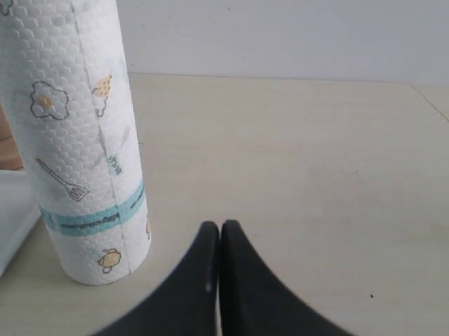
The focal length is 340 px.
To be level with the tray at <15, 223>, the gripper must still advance 203 millimeters.
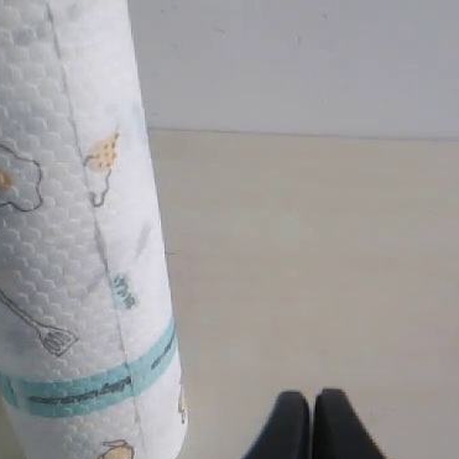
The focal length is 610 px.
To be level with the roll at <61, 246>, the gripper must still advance 108 millimeters.
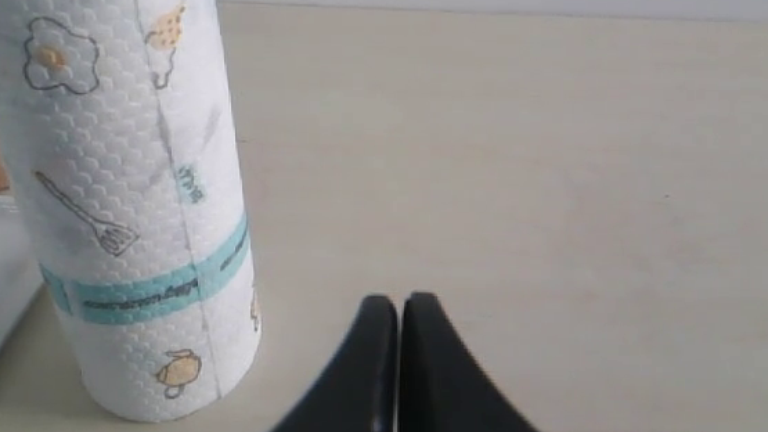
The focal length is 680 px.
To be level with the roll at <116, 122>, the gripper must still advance 107 millimeters.
